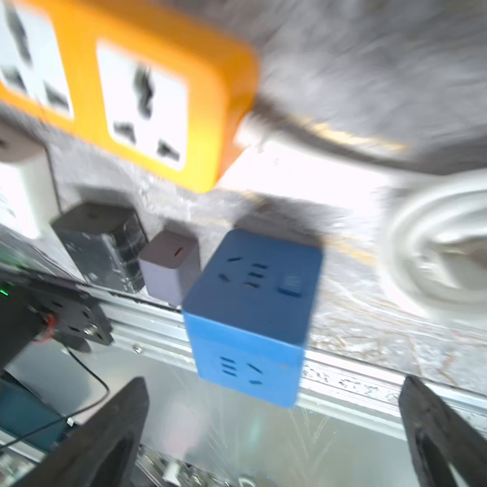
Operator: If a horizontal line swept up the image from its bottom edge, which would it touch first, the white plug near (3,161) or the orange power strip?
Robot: the white plug
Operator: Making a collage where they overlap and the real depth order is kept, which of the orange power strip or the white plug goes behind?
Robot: the white plug
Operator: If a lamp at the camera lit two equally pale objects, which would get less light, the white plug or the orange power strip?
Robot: the white plug
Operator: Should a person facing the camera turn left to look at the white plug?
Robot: no
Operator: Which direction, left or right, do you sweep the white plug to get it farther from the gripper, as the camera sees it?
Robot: left
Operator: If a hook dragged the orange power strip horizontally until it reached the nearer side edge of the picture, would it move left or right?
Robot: left
